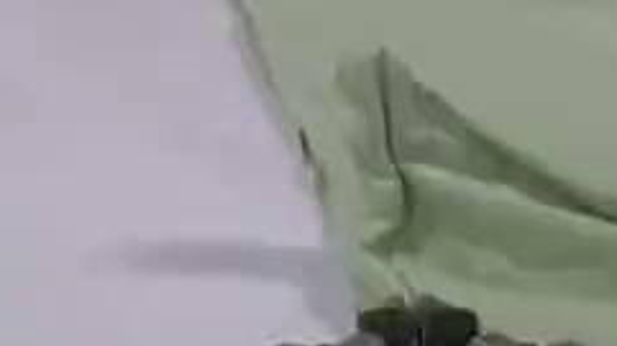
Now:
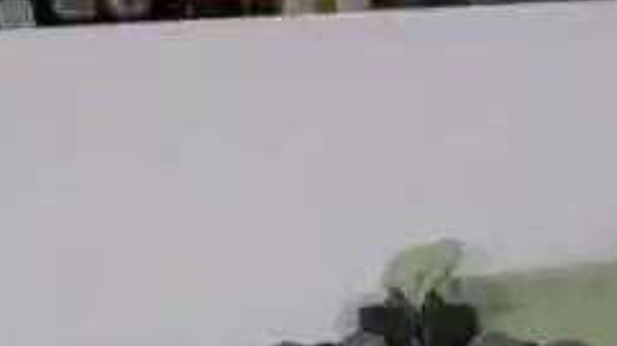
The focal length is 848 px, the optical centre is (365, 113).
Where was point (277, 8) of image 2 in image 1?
hidden
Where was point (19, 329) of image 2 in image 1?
[152, 43]
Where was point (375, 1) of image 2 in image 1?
hidden
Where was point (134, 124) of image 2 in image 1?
out of view
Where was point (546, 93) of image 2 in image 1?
out of view
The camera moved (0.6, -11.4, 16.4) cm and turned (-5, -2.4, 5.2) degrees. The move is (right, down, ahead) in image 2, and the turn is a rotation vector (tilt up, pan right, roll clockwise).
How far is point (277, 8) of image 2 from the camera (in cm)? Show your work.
In image 1: hidden, so can't triangulate
Estimated depth ≈ 113.2 cm
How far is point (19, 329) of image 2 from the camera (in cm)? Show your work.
In image 1: (152, 43)
Lens distortion: small
Without the rotation = (152, 43) rotated by (5, 2.4, -5.2) degrees = (179, -13)
Parallax in y = -13 - 329 = -342 px
Pixels from centre = -13 - 113 = -126 px
Depth = (focal length × move down - pixels from centre × move ahead) / parallax = (848 × (-11.4) - (-126) × 16.4) / (-342) = (-9667.2 - (-2066.4)) / (-342) = -7600.8 / (-342) = 22.2 cm
